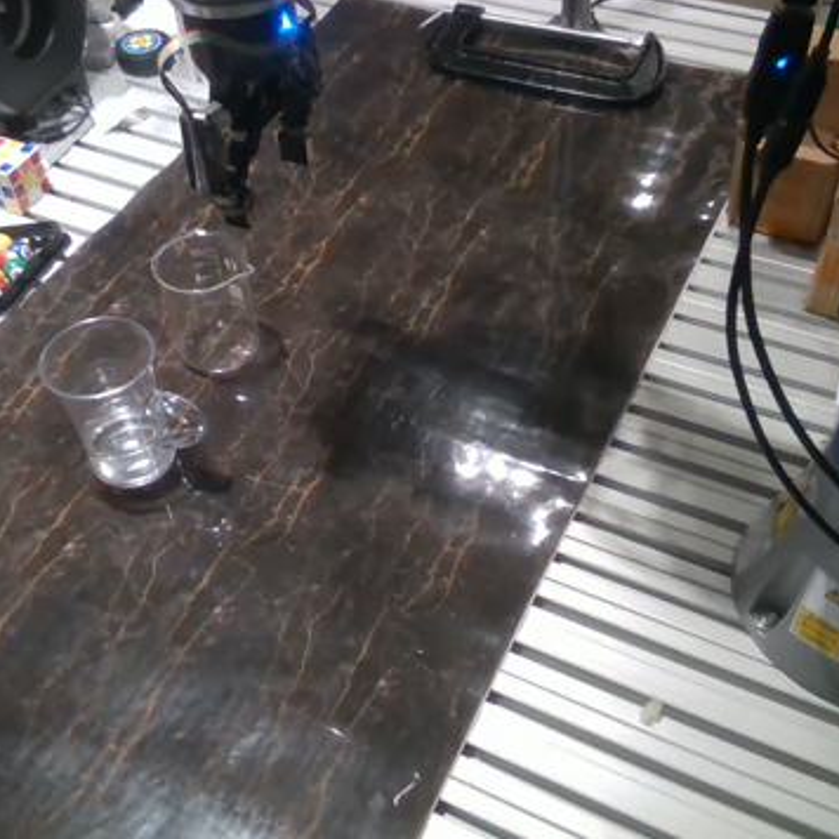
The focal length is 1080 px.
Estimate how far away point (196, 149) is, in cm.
73.8
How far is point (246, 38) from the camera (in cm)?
70.6
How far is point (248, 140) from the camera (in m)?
0.760
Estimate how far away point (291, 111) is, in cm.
83.2
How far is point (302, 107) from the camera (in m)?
0.822
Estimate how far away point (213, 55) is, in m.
0.718
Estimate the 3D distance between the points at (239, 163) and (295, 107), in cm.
7.2
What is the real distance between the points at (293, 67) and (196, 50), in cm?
11.1
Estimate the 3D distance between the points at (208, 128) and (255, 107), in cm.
4.9
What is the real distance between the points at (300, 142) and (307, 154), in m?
0.011
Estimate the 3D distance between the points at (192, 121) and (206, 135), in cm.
1.3
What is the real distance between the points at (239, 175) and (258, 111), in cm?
4.7
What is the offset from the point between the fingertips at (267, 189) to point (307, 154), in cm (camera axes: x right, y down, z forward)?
2.9, -3.1, 1.6
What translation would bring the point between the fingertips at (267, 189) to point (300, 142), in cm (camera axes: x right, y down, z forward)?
2.5, -3.9, 1.0
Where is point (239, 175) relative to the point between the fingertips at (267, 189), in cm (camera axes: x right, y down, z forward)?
-1.1, 0.4, -6.6
